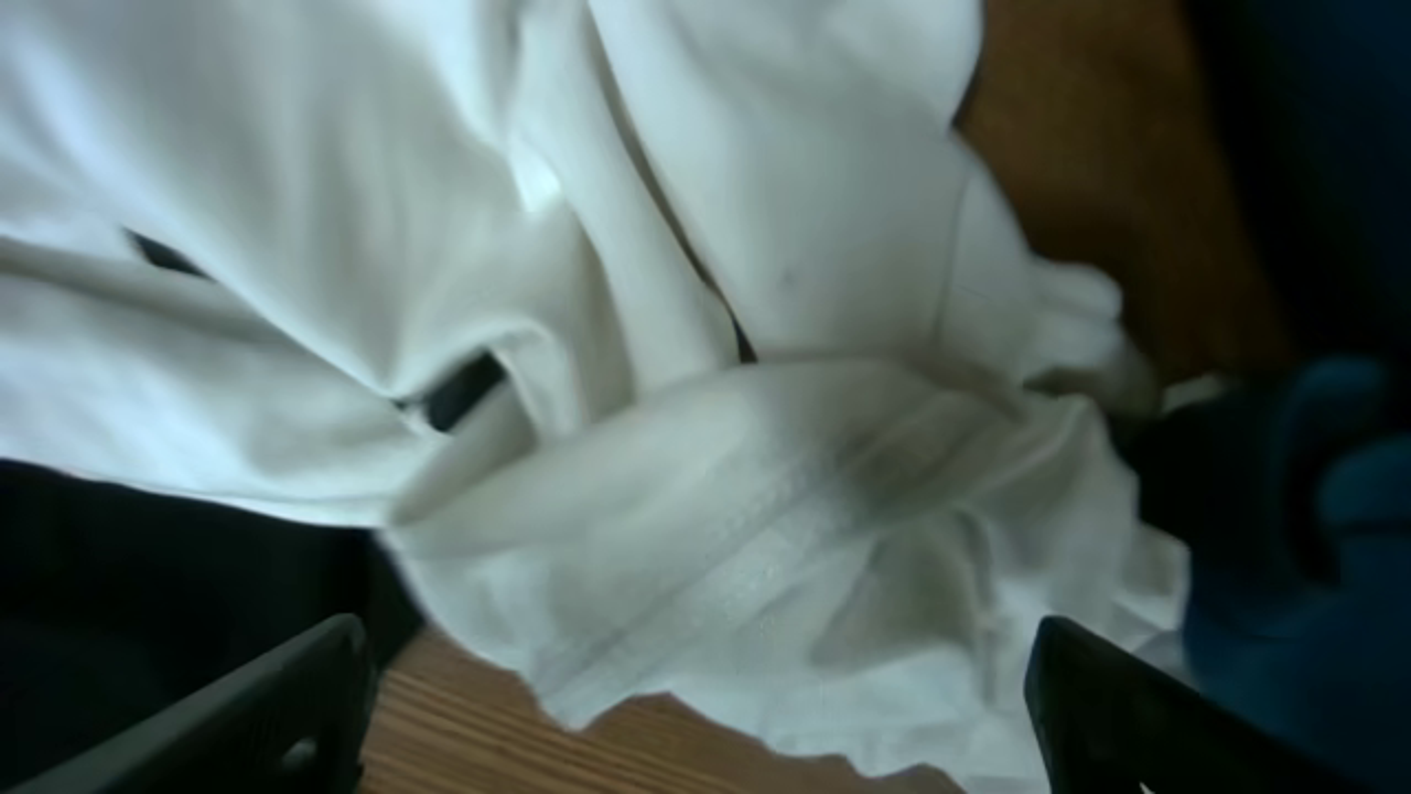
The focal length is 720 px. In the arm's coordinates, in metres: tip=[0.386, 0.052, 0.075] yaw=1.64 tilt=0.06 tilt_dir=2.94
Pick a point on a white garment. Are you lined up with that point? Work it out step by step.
White garment: pixel (728, 508)
Where the gripper would land: (699, 502)
Error right in the image ≈ 0.005 m
Error up in the image ≈ -0.001 m
Image right, in the arm's axes = (cos(yaw), sin(yaw)) = (cos(1.64), sin(1.64)) = (-0.069, 0.998)
Image up, in the arm's axes = (-sin(yaw), cos(yaw)) = (-0.998, -0.069)
Move = error right × image right + error up × image up = 0.005 × (-0.069, 0.998) + (-0.001) × (-0.998, -0.069) = (0.001, 0.005) m
Goal = tip + move = (0.386, 0.052) + (0.001, 0.005) = (0.387, 0.057) m
Distance to move = √(0.001² + 0.005²) = 0.005 m
Lined up (within 0.02 m)? 0.005 < 0.02, so yes
